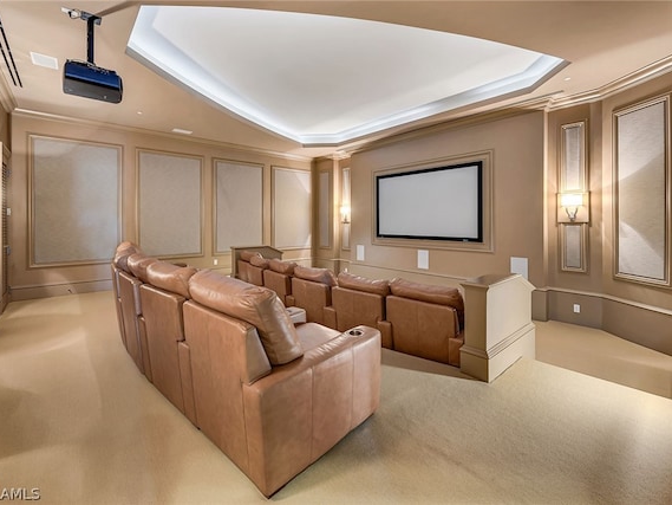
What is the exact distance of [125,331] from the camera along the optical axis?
3.13 m

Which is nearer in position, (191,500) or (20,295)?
(191,500)

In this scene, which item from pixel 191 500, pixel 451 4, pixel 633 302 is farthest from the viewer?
pixel 633 302

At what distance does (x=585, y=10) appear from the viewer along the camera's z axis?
8.31 feet

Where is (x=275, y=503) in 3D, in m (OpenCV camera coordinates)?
(-0.27, 1.13, 1.52)

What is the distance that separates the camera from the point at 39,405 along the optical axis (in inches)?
92.1

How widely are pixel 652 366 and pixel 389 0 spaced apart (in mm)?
3929

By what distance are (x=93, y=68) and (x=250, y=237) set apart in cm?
499

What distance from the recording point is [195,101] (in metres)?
4.63

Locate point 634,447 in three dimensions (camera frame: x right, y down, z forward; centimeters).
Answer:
(167, 109, 190)

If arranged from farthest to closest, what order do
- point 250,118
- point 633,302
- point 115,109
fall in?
point 250,118
point 115,109
point 633,302

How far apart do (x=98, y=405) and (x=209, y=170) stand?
5.50 meters

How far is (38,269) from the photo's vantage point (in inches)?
210

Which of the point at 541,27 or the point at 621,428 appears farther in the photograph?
the point at 541,27

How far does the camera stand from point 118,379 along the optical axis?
8.98ft

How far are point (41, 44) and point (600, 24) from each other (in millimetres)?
4915

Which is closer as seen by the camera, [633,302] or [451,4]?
[451,4]

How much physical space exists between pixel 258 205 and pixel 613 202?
635 centimetres

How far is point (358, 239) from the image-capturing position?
7.39 m

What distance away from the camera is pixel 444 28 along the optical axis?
2.80 meters

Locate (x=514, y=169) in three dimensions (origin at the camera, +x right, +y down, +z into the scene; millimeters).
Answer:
(2551, -1182, 4862)

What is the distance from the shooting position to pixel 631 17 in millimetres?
2616

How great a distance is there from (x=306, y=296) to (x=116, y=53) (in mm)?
3104
